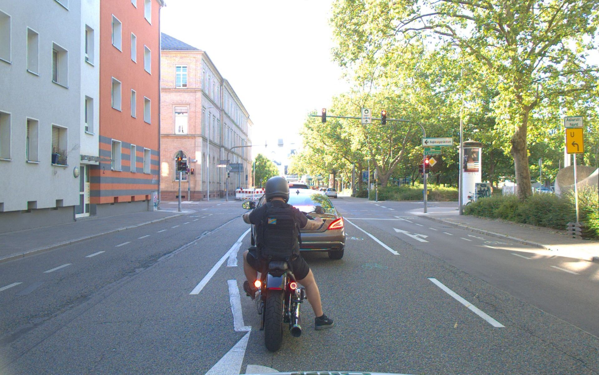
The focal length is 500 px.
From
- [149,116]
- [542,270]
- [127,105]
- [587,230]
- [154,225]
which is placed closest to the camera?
[542,270]

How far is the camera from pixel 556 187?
18321 mm

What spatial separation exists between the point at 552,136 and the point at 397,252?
13.2 m

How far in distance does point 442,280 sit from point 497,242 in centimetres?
716

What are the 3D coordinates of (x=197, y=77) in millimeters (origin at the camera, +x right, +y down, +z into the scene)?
(-10234, -9693, 48140)

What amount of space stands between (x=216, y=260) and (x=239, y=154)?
69.4 metres

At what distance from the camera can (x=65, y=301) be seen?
6.95 meters

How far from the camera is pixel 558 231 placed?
1680 cm

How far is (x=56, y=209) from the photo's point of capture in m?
18.3

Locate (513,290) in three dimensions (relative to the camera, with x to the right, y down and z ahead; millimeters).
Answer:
(3214, 1547, 7735)

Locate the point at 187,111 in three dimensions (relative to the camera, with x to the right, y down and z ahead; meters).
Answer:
(-11.25, -6.67, 48.35)

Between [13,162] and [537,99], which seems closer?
[13,162]

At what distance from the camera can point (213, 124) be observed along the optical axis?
185 ft

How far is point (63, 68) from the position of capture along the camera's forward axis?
18682 millimetres

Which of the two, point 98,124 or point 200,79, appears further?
point 200,79

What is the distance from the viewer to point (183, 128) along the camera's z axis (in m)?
54.1

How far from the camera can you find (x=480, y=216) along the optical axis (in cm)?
2417

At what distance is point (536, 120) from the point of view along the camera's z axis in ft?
71.6

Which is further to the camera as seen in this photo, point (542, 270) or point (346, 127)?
point (346, 127)

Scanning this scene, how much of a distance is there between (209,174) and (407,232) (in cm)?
3388

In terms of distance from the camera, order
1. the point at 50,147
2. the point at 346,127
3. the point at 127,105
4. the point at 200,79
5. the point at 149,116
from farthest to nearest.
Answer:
the point at 346,127 → the point at 200,79 → the point at 149,116 → the point at 127,105 → the point at 50,147

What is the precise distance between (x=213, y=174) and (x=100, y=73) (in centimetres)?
3338

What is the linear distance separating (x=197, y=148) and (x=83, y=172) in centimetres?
2710
